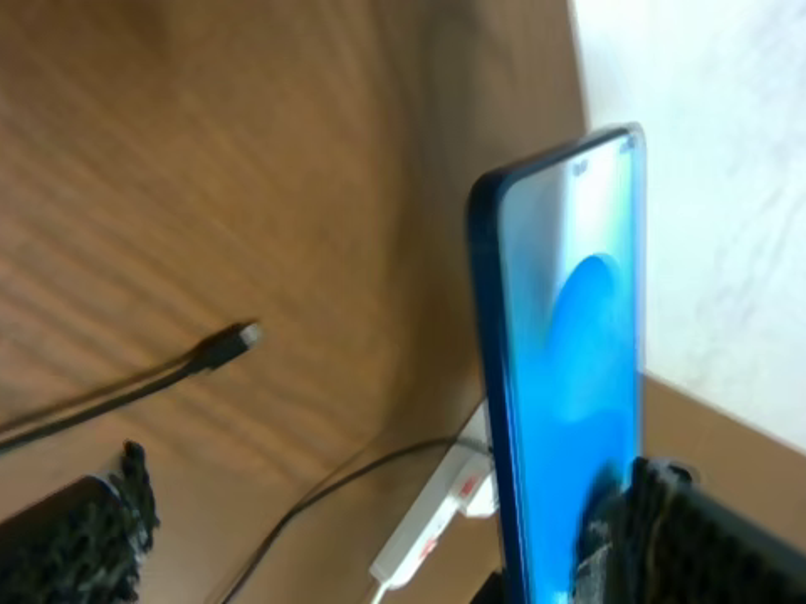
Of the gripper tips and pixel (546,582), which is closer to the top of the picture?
the gripper tips

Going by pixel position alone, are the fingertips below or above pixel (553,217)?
below

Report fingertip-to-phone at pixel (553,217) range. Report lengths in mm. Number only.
69

